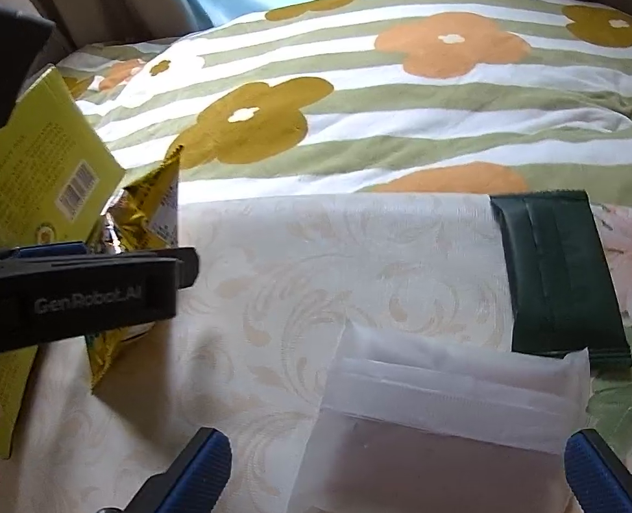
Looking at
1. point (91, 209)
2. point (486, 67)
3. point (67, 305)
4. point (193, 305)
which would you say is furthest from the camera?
point (486, 67)

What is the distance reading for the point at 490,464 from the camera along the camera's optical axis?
94 mm

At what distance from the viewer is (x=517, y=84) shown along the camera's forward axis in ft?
1.77

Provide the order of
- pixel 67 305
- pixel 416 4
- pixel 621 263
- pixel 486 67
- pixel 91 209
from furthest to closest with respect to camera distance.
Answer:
pixel 416 4 → pixel 486 67 → pixel 91 209 → pixel 621 263 → pixel 67 305

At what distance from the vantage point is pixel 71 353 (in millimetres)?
218

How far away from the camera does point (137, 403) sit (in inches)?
7.12

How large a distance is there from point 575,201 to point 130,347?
24.7 cm

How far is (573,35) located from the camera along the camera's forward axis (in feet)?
1.97

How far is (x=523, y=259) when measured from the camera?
0.523 ft

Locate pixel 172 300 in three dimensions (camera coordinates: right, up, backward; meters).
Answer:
(-0.051, -0.014, -0.135)

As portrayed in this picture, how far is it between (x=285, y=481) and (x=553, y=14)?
3.247 feet

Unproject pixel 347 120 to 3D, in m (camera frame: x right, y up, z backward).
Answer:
(0.040, 0.206, -0.580)

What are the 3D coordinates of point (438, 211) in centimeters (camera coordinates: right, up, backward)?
(6.1, 2.4, -19.3)

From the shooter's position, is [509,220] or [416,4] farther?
[416,4]

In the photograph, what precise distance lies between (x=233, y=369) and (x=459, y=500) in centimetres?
11.4

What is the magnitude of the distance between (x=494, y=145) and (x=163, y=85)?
807 millimetres

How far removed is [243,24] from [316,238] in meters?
1.02

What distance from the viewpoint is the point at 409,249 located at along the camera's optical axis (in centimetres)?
18.4

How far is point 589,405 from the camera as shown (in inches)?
4.64

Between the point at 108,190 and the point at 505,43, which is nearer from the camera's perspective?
the point at 108,190

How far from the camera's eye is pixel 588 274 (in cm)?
14.3

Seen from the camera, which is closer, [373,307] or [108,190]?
[373,307]

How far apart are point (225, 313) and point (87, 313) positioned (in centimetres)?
9.5
